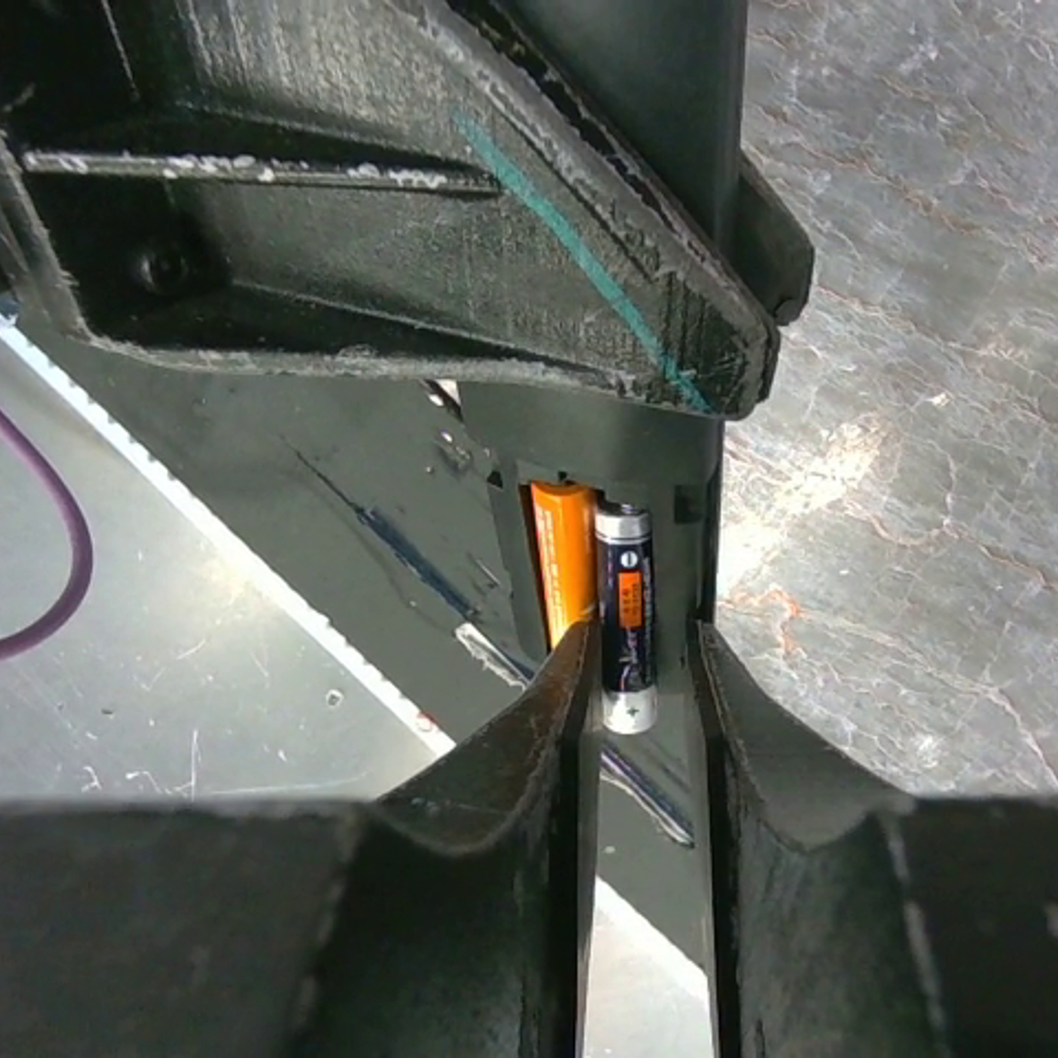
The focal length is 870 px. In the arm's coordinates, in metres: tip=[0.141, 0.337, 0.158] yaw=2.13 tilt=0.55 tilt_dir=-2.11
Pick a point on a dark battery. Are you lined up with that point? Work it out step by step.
Dark battery: pixel (627, 618)
Going straight down, the gripper lands at: (642, 635)
Offset right in the image: about -0.001 m
Offset up in the image: about 0.006 m
Image right, in the arm's axes = (cos(yaw), sin(yaw)) = (cos(2.13), sin(2.13)) = (-0.531, 0.848)
Image up, in the arm's axes = (-sin(yaw), cos(yaw)) = (-0.848, -0.531)
Move = offset right * image right + offset up * image up = -0.001 * (-0.531, 0.848) + 0.006 * (-0.848, -0.531) = (-0.005, -0.004) m
Target = tip + move = (0.141, 0.337) + (-0.005, -0.004) = (0.136, 0.333) m
Distance to move = sqrt((-0.005)^2 + (-0.004)^2) = 0.006 m
Lined up (within 0.02 m)? 0.006 < 0.02, so yes
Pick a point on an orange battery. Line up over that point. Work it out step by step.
Orange battery: pixel (558, 563)
Going straight down, the gripper lands at: (642, 635)
Offset right in the image: about -0.011 m
Offset up in the image: about 0.016 m
Image right, in the arm's axes = (cos(yaw), sin(yaw)) = (cos(2.13), sin(2.13)) = (-0.531, 0.848)
Image up, in the arm's axes = (-sin(yaw), cos(yaw)) = (-0.848, -0.531)
Move = offset right * image right + offset up * image up = -0.011 * (-0.531, 0.848) + 0.016 * (-0.848, -0.531) = (-0.008, -0.018) m
Target = tip + move = (0.141, 0.337) + (-0.008, -0.018) = (0.133, 0.319) m
Distance to move = sqrt((-0.008)^2 + (-0.018)^2) = 0.01970 m
Lined up before the move (within 0.02 m)? 0.01970 < 0.02, so yes
